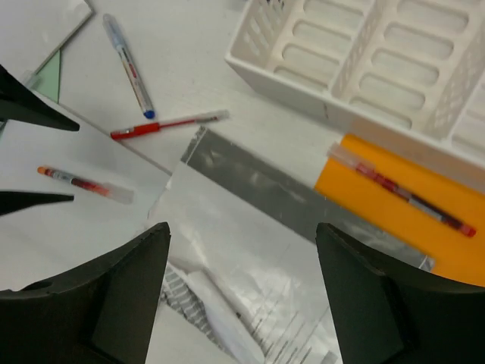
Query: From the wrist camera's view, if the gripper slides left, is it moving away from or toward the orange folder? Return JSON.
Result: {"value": "away from"}
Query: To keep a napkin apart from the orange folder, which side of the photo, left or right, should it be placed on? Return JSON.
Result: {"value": "left"}
